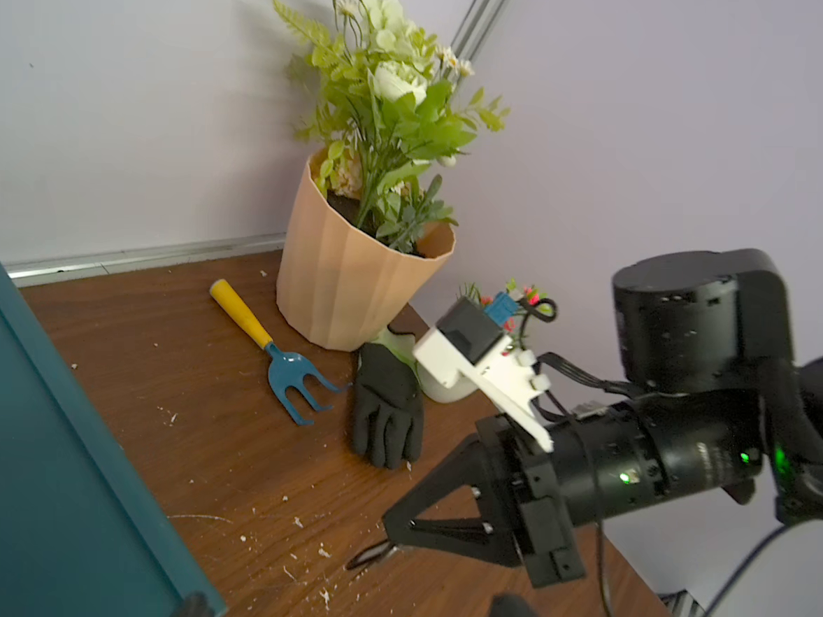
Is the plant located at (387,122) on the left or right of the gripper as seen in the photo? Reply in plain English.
Right, judging by the image.
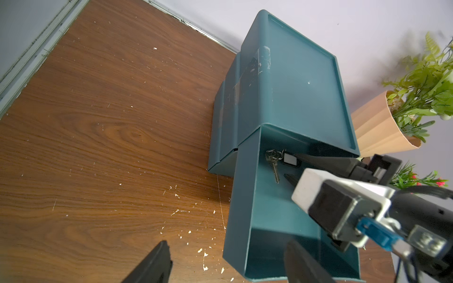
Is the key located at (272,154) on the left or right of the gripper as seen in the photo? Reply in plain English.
Right, judging by the image.
